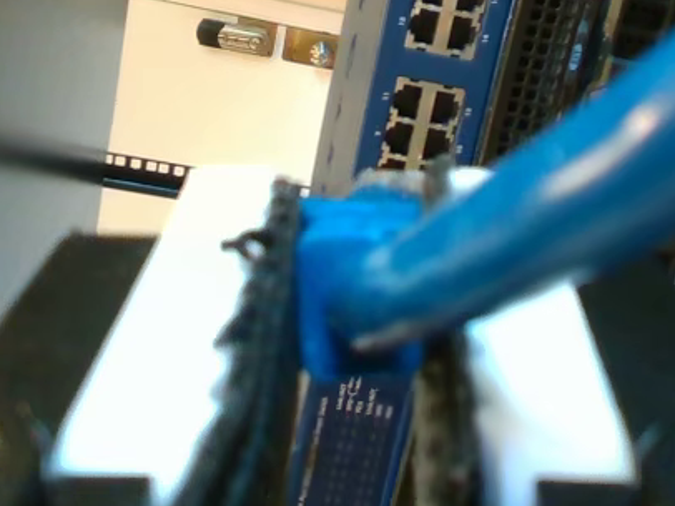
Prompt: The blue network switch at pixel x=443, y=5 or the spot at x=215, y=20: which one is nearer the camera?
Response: blue network switch at pixel x=443, y=5

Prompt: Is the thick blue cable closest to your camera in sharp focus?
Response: No, the thick blue cable near the camera is blurry.

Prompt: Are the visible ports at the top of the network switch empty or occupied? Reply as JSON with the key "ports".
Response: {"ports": "empty"}

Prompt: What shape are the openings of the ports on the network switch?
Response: Roughly square

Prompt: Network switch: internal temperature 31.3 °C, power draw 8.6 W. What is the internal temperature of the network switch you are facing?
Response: The network switch's internal temperature is 31.3 °C.

